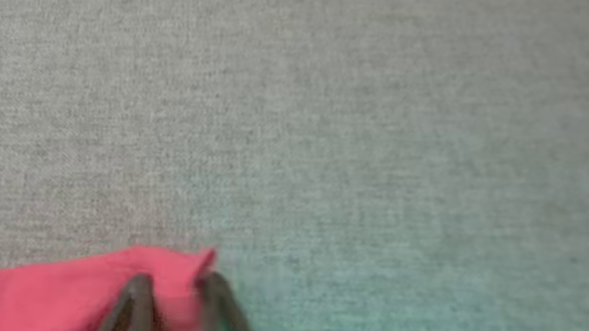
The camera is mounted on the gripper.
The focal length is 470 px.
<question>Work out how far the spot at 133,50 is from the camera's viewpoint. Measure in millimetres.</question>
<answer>134 millimetres</answer>
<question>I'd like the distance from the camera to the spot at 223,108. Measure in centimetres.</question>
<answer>12.6 centimetres</answer>
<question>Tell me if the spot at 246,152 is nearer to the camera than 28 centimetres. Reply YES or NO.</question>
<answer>YES</answer>
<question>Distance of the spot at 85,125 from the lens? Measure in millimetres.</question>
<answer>118 millimetres</answer>
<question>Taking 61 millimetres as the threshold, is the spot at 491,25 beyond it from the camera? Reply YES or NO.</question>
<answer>YES</answer>
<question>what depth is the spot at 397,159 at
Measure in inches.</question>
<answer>4.8 inches</answer>
